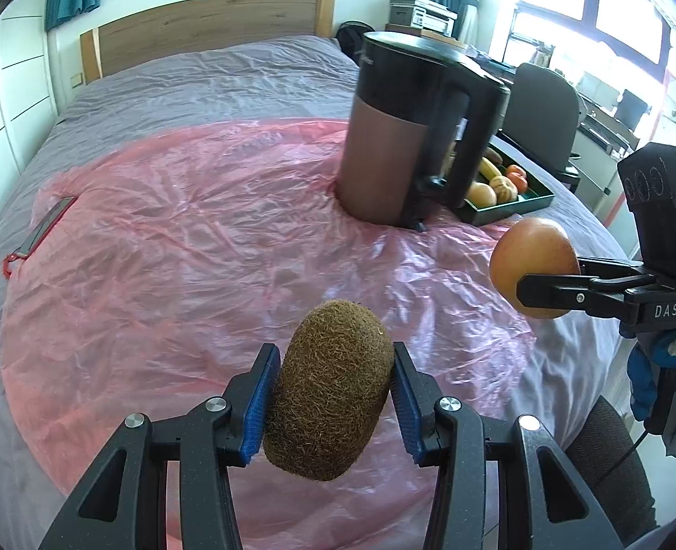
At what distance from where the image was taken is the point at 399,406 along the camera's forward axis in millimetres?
93

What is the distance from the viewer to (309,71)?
94.6cm

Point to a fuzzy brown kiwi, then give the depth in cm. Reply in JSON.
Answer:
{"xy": [329, 389], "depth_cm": 8.7}

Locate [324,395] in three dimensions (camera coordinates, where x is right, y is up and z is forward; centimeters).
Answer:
(-0.4, -3.9, 8.6)

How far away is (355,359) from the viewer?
9.3cm

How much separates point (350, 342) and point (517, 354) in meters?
0.239

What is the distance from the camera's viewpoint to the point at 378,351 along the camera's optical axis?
100 millimetres

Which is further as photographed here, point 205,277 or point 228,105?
point 228,105

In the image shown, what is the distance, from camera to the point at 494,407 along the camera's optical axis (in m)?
0.206

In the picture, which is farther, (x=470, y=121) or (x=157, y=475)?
(x=470, y=121)

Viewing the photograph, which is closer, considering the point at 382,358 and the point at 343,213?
the point at 382,358

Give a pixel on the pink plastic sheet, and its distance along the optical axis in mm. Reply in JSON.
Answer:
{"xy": [182, 242], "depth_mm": 290}

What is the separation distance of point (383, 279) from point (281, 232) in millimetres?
127

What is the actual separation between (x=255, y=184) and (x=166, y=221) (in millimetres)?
131

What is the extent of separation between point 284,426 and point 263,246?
0.241 m

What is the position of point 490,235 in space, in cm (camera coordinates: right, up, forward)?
(21.7, 5.6, 36.1)

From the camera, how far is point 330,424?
8.2 centimetres

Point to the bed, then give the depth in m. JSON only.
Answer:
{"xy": [190, 81], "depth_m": 0.838}

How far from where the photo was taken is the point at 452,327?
9.97 inches

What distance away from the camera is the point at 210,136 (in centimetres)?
43.4
